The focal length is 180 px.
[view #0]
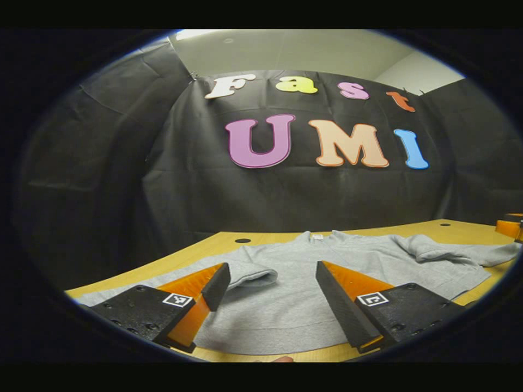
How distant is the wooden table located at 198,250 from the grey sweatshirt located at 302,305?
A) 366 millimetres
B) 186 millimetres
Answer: A) 366 millimetres
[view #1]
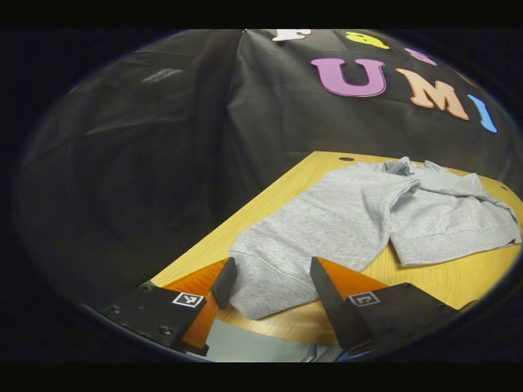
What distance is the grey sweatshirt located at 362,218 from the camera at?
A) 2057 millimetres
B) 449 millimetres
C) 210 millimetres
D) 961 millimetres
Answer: C) 210 millimetres
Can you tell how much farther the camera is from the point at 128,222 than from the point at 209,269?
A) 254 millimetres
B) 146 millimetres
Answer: A) 254 millimetres
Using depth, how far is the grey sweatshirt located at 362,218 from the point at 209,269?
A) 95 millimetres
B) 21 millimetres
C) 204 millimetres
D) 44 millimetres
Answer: C) 204 millimetres
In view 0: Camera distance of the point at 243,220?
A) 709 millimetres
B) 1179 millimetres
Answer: A) 709 millimetres
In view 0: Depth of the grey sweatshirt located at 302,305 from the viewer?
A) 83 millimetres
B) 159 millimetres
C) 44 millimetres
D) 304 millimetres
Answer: B) 159 millimetres
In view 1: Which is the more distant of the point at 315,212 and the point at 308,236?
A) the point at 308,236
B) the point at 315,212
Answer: B) the point at 315,212
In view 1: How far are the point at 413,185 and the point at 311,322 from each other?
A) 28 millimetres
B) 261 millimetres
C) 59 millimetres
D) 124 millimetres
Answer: B) 261 millimetres
